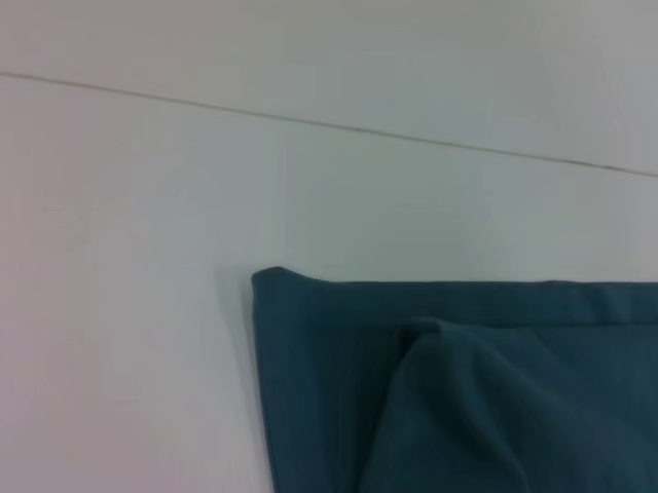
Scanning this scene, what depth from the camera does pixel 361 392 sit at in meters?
0.240

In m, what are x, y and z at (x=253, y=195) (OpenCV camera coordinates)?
(-0.031, -0.025, 0.280)

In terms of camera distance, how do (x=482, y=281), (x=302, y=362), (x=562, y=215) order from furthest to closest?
1. (x=562, y=215)
2. (x=482, y=281)
3. (x=302, y=362)

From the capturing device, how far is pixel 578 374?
284 millimetres

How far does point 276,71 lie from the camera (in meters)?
0.336

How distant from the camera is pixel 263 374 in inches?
9.11

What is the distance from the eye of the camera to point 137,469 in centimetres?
19.8

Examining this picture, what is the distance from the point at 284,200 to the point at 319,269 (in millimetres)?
39

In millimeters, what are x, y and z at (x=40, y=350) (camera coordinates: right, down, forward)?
(-93, 33, 208)

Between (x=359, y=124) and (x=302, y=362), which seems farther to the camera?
(x=359, y=124)

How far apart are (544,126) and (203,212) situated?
244mm

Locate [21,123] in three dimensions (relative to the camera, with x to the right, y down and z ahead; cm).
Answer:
(-12.2, -5.2, 25.7)

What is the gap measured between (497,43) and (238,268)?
0.949 feet

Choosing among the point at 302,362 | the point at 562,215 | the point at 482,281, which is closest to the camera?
the point at 302,362

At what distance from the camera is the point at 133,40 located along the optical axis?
0.310 metres

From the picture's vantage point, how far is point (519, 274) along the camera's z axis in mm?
312

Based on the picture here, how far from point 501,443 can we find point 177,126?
194mm

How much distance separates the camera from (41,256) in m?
0.227

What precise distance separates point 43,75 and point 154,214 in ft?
0.276

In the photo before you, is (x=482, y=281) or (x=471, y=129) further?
(x=471, y=129)

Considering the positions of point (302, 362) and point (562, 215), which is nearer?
point (302, 362)

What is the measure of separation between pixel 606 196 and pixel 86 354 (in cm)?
30.9

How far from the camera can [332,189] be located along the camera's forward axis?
0.985 ft
